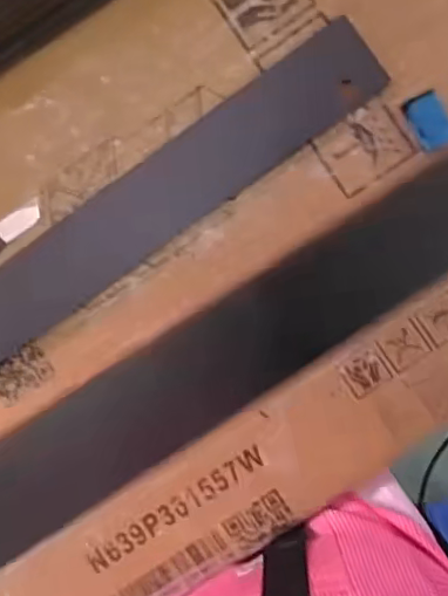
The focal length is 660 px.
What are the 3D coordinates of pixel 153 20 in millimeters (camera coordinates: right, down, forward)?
(-55, -213, 493)

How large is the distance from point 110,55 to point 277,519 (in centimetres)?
38.3

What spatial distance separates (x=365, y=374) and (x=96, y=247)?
384 mm

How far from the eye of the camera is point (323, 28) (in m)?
0.48

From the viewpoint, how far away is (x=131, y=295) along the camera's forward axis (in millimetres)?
528

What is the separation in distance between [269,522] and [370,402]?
123mm

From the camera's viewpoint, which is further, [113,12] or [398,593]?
[113,12]

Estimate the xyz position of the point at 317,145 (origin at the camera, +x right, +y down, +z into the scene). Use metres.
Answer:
(0.071, -0.117, 0.498)

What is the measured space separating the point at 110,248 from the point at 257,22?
1.193 ft

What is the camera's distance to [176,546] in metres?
0.55

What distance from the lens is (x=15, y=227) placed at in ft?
1.74

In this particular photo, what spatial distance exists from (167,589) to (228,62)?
0.42 m

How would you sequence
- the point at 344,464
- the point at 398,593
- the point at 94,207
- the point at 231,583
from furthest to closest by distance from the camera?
the point at 94,207 → the point at 344,464 → the point at 231,583 → the point at 398,593

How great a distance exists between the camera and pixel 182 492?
21.28 inches

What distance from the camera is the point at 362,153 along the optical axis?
0.49m

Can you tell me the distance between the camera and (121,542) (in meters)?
0.55

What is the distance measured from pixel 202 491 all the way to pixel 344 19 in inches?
14.83

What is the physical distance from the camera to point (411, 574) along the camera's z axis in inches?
17.92

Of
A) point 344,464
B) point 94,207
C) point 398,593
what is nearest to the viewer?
point 398,593

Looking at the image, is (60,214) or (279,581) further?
(60,214)

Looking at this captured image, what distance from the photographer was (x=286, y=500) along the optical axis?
0.54m

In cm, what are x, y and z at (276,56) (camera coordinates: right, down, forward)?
(3.9, -18.3, 48.6)
